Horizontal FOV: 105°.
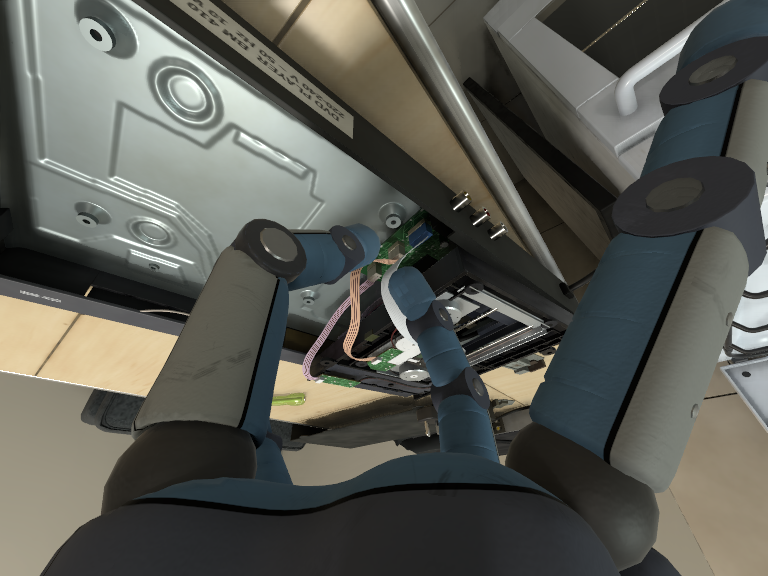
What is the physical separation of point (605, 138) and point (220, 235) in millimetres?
462

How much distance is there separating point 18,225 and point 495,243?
0.950ft

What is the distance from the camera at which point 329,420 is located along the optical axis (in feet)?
2.053

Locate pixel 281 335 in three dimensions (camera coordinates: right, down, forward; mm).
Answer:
(-22, 10, 64)

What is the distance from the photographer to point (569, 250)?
37.48 inches

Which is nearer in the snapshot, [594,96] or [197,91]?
[197,91]

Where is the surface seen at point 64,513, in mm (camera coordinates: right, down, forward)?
(-1235, 872, 1136)

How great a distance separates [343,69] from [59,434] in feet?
6.034

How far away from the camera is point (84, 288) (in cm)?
20.2

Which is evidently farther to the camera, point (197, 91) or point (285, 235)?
point (197, 91)

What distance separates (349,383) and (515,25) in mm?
809

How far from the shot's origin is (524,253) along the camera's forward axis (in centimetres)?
21.6

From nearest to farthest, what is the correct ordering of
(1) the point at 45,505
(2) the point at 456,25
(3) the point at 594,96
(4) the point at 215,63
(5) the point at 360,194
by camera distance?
(4) the point at 215,63
(5) the point at 360,194
(3) the point at 594,96
(2) the point at 456,25
(1) the point at 45,505

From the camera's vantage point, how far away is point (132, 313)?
19.9cm

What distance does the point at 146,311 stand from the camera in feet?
0.660

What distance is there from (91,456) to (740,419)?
2112 millimetres

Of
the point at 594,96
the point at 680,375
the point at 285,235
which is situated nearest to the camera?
the point at 680,375

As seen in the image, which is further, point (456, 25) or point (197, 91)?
point (456, 25)

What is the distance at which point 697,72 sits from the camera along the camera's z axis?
2.41 inches

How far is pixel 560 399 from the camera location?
0.045 meters

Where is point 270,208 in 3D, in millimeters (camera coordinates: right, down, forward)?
(-70, -49, 180)

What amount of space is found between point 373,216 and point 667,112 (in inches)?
5.54

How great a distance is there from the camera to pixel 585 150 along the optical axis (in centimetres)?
52.6
